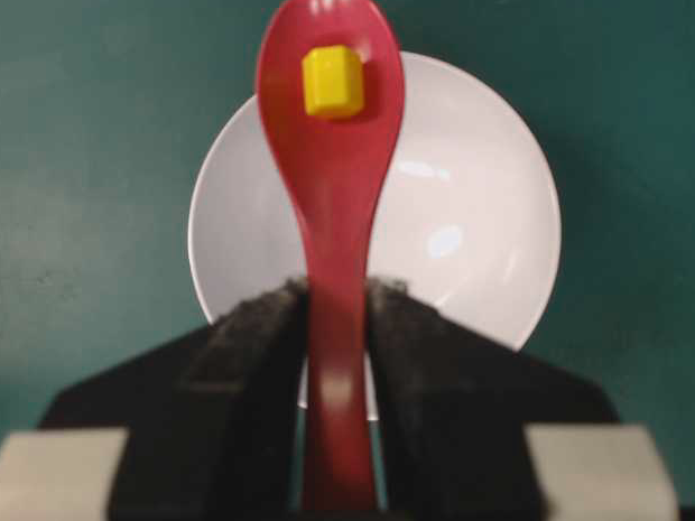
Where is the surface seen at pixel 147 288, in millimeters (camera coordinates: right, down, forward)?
(-103, 14, 376)

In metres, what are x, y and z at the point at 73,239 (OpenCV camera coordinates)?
(-0.145, -0.011, 0.384)

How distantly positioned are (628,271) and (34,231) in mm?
303

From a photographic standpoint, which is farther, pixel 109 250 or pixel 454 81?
pixel 109 250

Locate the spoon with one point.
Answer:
[332,192]

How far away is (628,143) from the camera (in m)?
0.351

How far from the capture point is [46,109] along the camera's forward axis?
15.48 inches

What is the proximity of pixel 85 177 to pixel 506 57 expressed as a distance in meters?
0.226

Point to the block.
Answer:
[332, 83]

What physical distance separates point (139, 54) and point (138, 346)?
0.509ft

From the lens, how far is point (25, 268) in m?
0.385

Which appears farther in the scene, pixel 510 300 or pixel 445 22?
pixel 445 22

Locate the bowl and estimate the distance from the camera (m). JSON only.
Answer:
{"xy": [475, 214], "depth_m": 0.340}

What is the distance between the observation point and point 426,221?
1.155ft

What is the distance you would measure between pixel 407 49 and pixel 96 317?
0.211m

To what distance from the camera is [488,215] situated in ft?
1.098

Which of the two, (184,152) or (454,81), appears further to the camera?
(184,152)

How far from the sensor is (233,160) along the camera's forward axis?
1.054 ft

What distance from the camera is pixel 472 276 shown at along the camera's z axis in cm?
33.8

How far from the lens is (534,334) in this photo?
1.138 feet
